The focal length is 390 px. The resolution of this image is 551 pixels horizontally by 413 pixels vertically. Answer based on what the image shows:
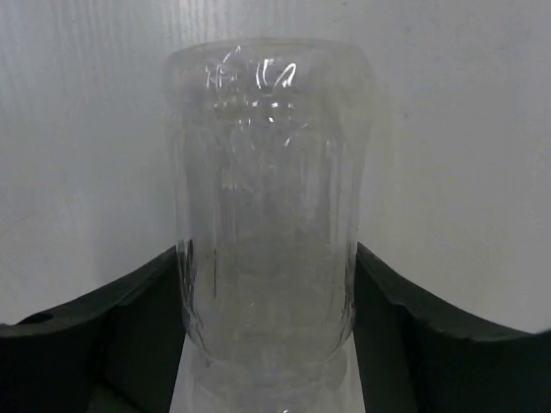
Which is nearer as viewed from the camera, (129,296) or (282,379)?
(129,296)

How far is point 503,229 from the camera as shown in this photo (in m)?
0.18

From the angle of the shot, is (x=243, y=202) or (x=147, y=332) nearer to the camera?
(x=147, y=332)

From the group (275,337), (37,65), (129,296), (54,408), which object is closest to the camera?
(54,408)

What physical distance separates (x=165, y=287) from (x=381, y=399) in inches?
2.59

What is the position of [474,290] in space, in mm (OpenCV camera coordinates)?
(98, 41, 187)

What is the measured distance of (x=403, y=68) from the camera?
0.503 ft

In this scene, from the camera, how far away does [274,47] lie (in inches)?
5.64

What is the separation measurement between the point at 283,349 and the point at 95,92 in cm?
12.6

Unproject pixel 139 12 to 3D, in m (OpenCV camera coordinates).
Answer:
(-0.048, -0.069, 0.135)

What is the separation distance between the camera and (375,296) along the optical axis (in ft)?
0.34

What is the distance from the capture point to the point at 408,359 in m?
0.08

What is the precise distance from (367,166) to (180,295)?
0.296 feet

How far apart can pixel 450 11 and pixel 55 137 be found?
160 millimetres

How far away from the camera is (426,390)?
0.07 meters

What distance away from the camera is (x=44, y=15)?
0.432 ft

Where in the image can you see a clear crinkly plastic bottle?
(268, 184)

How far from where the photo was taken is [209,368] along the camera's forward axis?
16.8 centimetres
